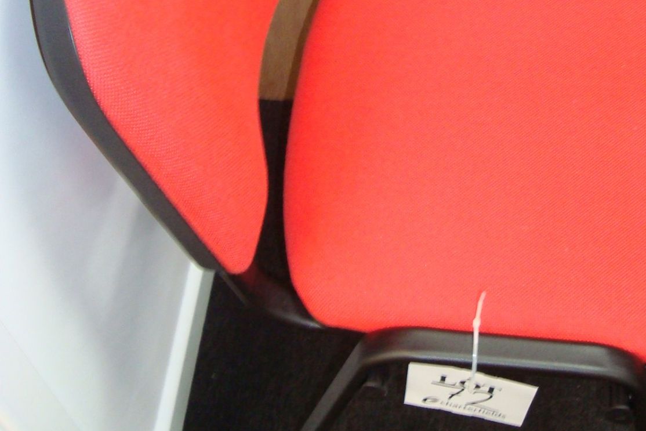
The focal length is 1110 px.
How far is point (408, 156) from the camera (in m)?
0.974
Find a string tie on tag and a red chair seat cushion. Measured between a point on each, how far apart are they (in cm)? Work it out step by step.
String tie on tag: pixel (475, 336), depth ≈ 88.1 cm
Red chair seat cushion: pixel (519, 134), depth ≈ 98.8 cm
Difference in the image plane ≈ 16.0 cm
Depth difference = 98.8 − 88.1 = 10.7 cm
Straight-line distance = √(difference in the image plane² + depth difference²) = √(16.0² + 10.7²) = 19.2 cm
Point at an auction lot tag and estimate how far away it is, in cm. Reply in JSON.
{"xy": [468, 393], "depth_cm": 93.9}
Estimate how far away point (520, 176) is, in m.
0.964
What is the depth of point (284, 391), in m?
1.288
